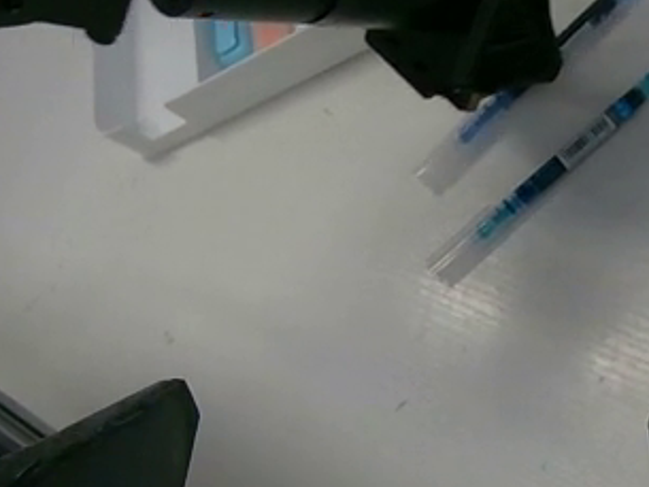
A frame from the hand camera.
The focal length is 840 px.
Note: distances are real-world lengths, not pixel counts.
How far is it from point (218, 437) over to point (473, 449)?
about 0.154 m
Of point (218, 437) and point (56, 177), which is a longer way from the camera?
point (56, 177)
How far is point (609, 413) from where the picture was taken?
about 0.341 m
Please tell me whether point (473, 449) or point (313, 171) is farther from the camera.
point (313, 171)
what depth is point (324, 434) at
about 0.422 m
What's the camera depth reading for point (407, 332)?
about 0.411 m
